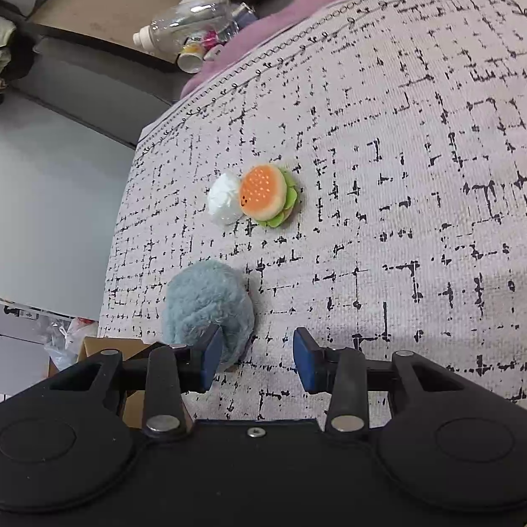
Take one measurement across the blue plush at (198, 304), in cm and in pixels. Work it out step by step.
Physical size ~ 7.7 cm
Endpoints: (165, 287), (252, 333)
Size in the image = sqrt((252 - 165)**2 + (333 - 287)**2) = 98 px
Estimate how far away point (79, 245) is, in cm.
130.8
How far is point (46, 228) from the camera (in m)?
1.20
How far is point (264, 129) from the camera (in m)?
0.32
